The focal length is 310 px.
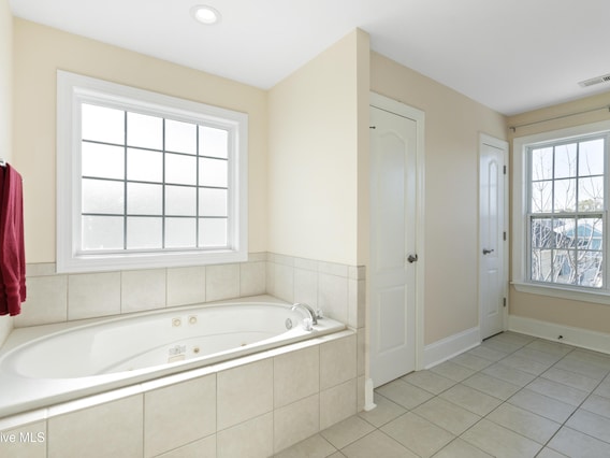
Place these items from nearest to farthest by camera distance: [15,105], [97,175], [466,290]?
1. [15,105]
2. [97,175]
3. [466,290]

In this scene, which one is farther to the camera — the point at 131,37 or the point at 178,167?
the point at 178,167

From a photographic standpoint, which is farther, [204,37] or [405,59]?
[405,59]

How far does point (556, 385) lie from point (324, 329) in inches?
78.0

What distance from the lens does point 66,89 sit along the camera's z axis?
1.97 metres

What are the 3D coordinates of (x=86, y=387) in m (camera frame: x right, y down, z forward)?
(-0.92, 0.67, 1.25)

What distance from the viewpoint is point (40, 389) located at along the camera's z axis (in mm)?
1213

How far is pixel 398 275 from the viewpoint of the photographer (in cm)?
251

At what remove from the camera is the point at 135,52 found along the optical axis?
2238mm

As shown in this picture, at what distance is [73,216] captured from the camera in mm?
2038

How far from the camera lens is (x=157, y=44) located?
215cm

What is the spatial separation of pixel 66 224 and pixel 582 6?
11.5 ft

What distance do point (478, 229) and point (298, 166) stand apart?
6.88 ft

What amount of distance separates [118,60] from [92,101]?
0.35 meters

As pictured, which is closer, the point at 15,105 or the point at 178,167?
the point at 15,105

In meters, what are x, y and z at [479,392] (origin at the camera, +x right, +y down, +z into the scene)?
(1.30, 1.22, 2.34)

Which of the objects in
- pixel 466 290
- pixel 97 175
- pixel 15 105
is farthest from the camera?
pixel 466 290

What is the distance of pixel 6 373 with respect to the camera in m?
1.35

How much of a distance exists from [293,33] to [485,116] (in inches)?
97.4

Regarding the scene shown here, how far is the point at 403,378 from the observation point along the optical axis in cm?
253

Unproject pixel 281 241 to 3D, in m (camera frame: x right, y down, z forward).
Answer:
(-0.21, 0.11, 2.76)

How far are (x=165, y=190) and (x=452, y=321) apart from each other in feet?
9.48

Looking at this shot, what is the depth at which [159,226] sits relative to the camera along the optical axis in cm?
249
